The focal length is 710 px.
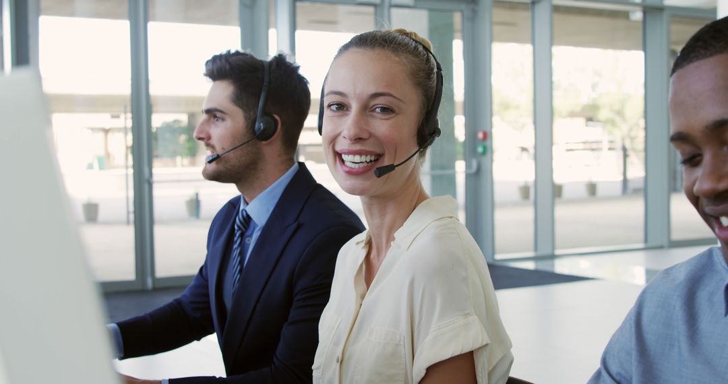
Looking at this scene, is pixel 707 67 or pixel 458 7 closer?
pixel 707 67

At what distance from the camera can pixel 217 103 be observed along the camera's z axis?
6.55 feet

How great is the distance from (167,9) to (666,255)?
5.80 meters

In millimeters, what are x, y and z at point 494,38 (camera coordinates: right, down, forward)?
(1420, -1677, 7688)

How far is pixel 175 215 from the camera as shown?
250 inches

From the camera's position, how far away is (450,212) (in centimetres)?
131

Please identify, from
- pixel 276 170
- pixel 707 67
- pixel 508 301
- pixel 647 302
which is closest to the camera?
pixel 707 67

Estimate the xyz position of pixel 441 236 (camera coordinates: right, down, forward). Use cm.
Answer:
(13, 8, 122)

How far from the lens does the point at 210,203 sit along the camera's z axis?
6.49 m

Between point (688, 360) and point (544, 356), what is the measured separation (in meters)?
2.94

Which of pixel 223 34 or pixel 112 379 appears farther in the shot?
pixel 223 34

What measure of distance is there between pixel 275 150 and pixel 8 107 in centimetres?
163

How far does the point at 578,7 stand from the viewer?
8.15 metres

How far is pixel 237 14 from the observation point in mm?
6469

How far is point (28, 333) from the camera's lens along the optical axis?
34 cm

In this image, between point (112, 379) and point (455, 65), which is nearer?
point (112, 379)

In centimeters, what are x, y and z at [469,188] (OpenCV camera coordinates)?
(114, -4, 761)

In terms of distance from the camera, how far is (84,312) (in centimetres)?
34

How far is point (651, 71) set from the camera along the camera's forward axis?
839 centimetres

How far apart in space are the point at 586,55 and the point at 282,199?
281 inches

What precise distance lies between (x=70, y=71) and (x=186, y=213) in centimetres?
155

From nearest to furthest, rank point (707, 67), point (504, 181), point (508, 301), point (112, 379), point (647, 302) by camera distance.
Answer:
point (112, 379) < point (707, 67) < point (647, 302) < point (508, 301) < point (504, 181)

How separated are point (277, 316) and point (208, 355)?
4.02 feet
